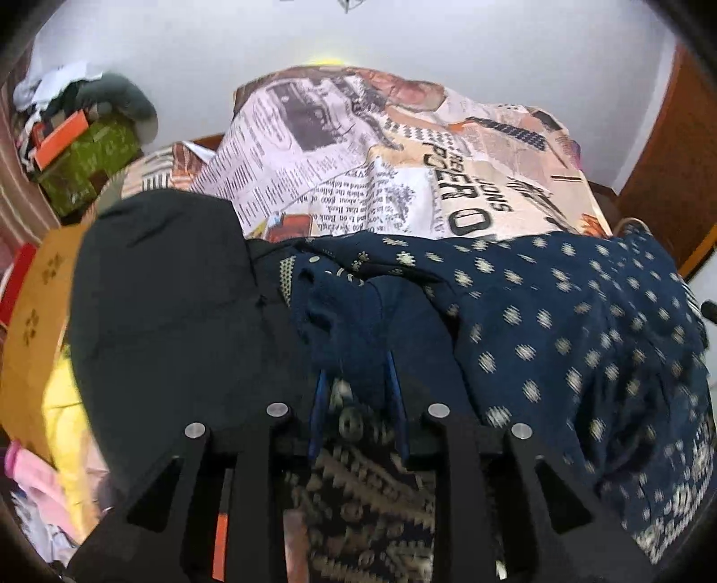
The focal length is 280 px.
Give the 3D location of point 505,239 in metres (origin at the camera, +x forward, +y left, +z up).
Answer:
(0.213, -0.128, 0.044)

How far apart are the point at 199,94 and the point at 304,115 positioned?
3.507ft

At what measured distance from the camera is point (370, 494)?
0.353ft

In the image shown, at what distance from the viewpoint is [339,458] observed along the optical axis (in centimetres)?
11.1

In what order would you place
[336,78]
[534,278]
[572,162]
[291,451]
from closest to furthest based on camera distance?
[291,451] → [534,278] → [336,78] → [572,162]

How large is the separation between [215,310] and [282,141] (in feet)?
0.770

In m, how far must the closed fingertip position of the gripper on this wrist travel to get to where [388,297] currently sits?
0.040

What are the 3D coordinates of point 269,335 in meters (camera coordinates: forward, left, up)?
(0.190, 0.065, -0.033)

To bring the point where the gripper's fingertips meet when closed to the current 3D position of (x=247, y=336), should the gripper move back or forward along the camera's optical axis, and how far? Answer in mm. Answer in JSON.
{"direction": "forward", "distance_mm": 49}

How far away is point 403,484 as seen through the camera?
109 millimetres

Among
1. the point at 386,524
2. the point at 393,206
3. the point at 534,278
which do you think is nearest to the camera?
the point at 386,524

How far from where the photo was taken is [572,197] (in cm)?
40.7

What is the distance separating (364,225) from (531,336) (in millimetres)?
200

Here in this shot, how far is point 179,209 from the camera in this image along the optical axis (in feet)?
0.621

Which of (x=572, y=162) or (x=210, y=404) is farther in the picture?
(x=572, y=162)

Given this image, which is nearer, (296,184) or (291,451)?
(291,451)

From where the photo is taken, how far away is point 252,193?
0.958 ft

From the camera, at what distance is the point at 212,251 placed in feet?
0.649

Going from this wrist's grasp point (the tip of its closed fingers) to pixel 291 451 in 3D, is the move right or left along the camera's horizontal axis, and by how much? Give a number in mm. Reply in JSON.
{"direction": "left", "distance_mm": 19}

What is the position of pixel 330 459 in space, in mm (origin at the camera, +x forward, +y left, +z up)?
(110, 13, -79)

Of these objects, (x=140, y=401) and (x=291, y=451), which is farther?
(x=140, y=401)

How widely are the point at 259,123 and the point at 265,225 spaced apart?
0.493 feet

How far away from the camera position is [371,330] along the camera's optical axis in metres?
0.135

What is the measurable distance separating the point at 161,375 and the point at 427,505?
0.174m

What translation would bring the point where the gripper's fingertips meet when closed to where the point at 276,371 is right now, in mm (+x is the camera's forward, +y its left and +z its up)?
(34, 52, -17)

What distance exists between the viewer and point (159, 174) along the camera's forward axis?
53.7 cm

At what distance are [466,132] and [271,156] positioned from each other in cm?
33.2
